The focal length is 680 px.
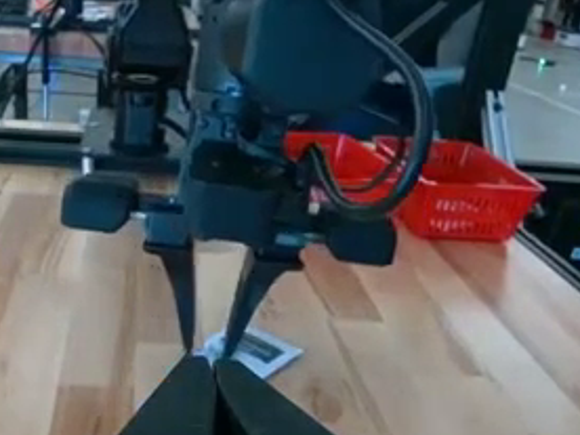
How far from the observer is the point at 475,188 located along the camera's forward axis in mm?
643

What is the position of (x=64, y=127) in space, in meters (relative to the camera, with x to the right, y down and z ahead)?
(-0.266, -0.108, 0.780)

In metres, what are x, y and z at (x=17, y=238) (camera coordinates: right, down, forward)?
(-0.226, 0.016, 0.538)

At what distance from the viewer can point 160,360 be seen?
16.01 inches

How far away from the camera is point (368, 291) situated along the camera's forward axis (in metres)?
0.540

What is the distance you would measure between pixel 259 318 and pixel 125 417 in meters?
0.146

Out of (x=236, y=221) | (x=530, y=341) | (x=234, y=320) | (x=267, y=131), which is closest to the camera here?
(x=267, y=131)

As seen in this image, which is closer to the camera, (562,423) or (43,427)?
(43,427)

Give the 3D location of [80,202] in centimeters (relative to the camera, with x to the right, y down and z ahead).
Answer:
(-12.6, -1.0, 39.9)

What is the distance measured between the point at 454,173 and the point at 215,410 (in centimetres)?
71.1

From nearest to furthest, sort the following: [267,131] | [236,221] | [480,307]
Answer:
[267,131] → [236,221] → [480,307]

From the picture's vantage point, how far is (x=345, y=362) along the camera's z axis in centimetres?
43.9

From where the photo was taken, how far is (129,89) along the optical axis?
699 mm

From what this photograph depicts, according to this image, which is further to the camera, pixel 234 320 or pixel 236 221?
pixel 234 320

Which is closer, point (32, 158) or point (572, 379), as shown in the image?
point (572, 379)

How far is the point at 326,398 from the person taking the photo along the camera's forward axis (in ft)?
1.308

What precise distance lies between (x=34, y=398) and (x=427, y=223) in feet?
1.340

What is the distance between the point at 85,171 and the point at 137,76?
0.114m

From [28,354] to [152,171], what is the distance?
1.188 ft

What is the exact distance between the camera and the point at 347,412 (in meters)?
0.389

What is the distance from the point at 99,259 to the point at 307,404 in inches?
8.66

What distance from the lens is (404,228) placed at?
67.8 cm

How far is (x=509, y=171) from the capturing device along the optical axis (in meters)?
0.707
